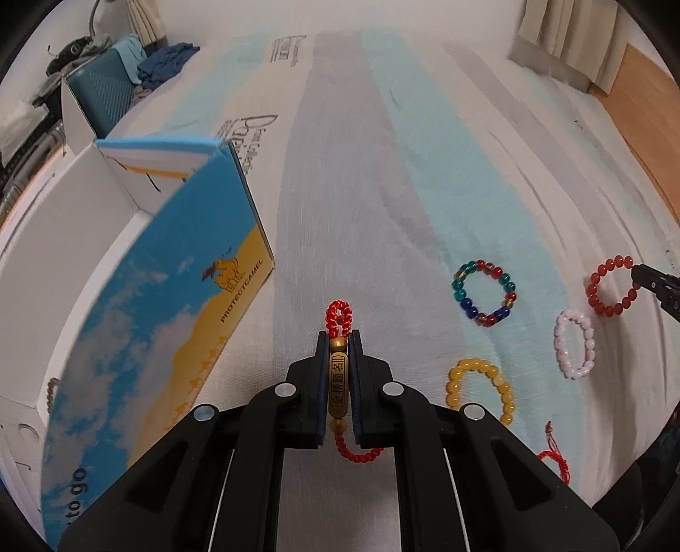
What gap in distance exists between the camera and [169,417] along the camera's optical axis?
13.1 cm

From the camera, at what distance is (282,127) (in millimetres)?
339

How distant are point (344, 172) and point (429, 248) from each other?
13.2cm

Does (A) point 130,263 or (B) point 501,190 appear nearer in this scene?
(A) point 130,263

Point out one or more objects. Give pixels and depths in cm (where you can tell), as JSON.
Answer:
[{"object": "yellow bead bracelet", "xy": [480, 388]}, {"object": "pale pink bead bracelet", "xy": [573, 343]}, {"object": "open cardboard box", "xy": [140, 297], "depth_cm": 9.2}, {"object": "red knotted cord", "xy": [554, 460]}, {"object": "red cord bracelet", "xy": [338, 378]}, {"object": "bed", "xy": [340, 170], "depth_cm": 28.2}]

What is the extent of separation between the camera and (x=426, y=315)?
19.8cm

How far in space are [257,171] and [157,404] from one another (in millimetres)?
264

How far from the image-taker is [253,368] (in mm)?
175

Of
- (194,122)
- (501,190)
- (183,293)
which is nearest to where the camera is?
(183,293)

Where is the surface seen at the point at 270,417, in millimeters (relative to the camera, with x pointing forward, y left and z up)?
(63, 19, -38)

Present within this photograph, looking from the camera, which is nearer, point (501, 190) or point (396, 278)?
point (396, 278)

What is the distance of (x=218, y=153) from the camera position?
0.351ft

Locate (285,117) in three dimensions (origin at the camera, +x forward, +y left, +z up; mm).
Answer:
(357, 85, 261)

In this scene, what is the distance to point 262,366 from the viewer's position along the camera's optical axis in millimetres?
176

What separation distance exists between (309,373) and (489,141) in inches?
17.94

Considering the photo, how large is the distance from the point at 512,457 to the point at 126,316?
14.6 centimetres

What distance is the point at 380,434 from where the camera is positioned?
0.209ft

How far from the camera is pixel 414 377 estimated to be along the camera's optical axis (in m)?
0.175
